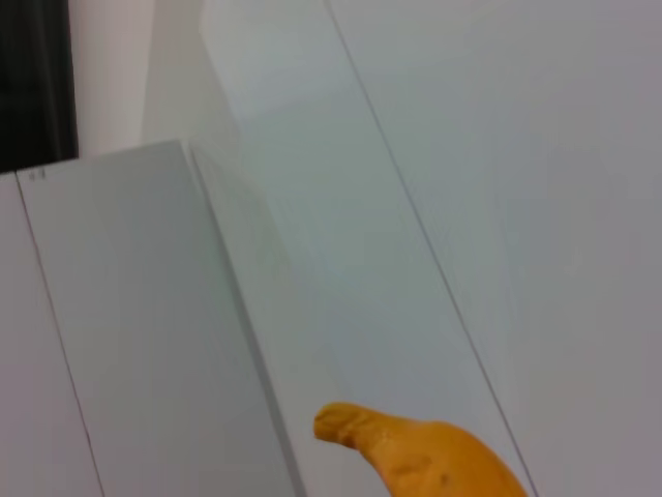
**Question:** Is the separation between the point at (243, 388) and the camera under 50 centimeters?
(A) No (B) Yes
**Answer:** A

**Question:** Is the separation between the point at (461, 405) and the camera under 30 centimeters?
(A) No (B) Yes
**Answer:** A

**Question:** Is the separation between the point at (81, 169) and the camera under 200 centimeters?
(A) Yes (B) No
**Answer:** A

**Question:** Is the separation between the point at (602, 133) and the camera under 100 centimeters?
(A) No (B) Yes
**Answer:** B

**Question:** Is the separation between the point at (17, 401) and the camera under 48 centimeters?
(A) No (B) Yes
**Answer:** A

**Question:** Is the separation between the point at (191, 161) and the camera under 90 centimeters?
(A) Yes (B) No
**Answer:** B

